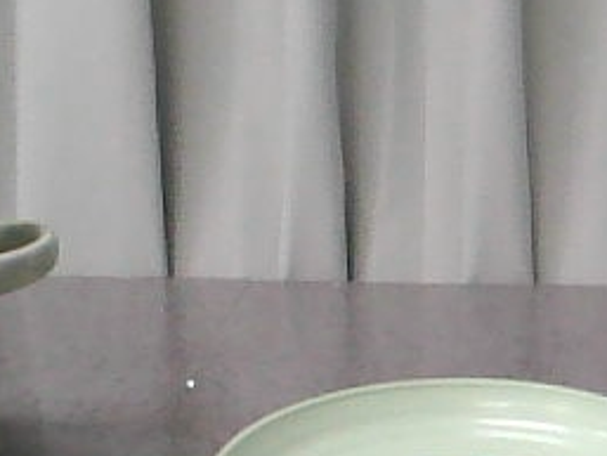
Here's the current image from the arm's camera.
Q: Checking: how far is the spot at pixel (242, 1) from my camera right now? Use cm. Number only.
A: 79.9
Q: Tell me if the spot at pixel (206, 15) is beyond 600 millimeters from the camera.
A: Yes
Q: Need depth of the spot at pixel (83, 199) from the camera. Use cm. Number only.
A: 83.6
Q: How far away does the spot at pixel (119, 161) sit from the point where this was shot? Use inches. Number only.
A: 32.4
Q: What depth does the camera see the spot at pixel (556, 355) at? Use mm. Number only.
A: 656
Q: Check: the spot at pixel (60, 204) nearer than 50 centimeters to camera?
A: No
